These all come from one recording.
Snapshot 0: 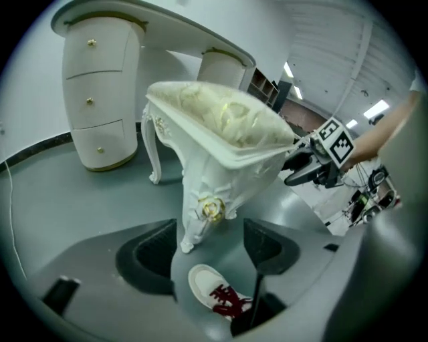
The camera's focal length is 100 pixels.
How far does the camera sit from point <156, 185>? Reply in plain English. About 0.466 m from the camera.
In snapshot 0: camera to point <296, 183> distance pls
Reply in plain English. Depth: 0.186 m.
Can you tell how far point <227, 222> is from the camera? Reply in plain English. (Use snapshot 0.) 0.435 m from the camera.
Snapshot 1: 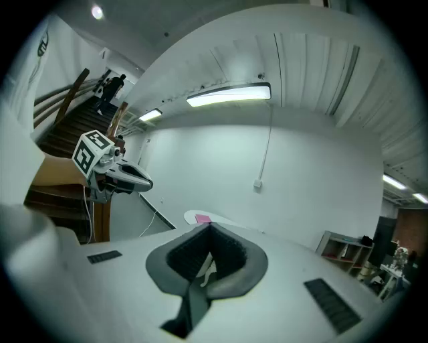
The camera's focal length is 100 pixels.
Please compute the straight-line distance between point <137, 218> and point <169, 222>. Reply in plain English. roughly 0.630 m
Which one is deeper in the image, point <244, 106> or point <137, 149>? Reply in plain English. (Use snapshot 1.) That's point <137, 149>.
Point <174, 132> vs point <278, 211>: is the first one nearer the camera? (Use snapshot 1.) No
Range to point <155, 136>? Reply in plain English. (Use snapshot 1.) I'd say 2.684 m.
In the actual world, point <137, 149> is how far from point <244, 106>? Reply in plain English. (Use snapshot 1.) 3.689 m or so.
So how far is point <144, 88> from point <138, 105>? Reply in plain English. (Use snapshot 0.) Best guess: 0.151 m.
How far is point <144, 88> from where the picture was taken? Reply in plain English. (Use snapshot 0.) It's about 0.577 m away.
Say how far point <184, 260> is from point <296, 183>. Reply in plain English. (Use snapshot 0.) That's roughly 0.424 m.
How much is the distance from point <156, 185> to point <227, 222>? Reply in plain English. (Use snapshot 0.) Best guess: 0.388 m.
